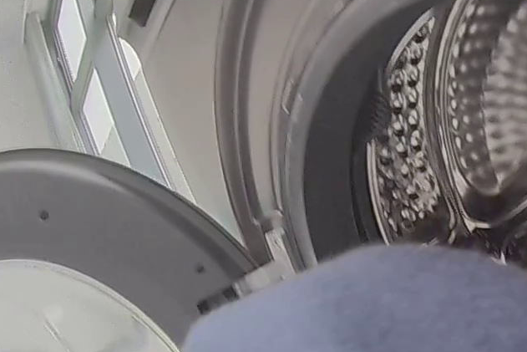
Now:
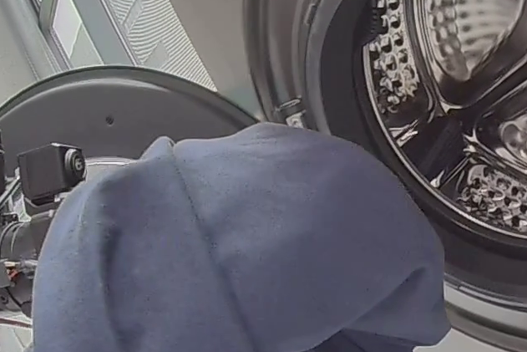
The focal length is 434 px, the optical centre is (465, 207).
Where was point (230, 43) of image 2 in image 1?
[200, 130]
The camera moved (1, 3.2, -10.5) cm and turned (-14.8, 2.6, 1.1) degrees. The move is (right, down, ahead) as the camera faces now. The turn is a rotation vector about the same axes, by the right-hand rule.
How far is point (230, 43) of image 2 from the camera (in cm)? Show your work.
In image 1: (200, 130)
Lens distortion: too large to triangulate
Depth ≈ 37.8 cm
